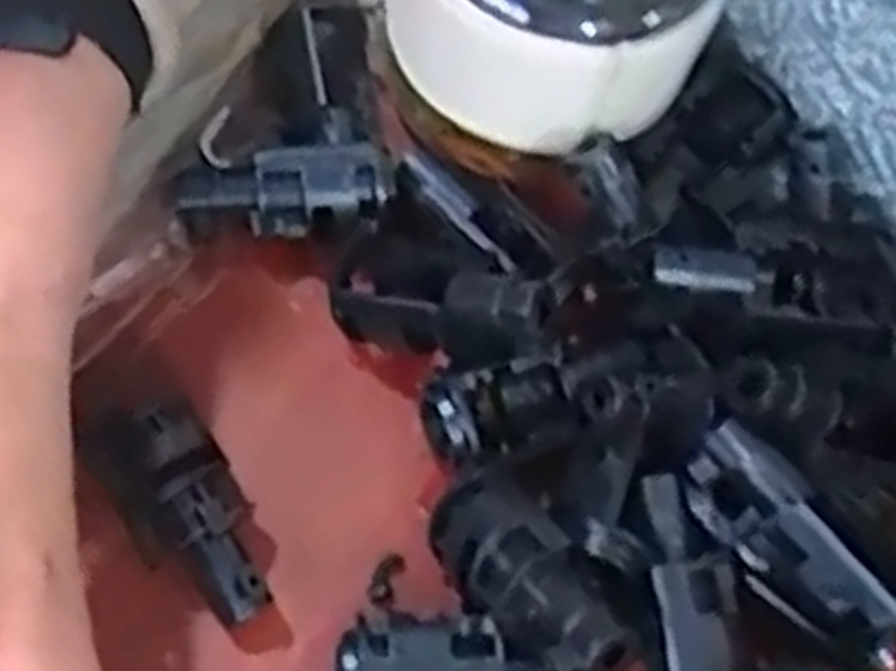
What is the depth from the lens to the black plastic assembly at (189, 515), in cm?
29.7
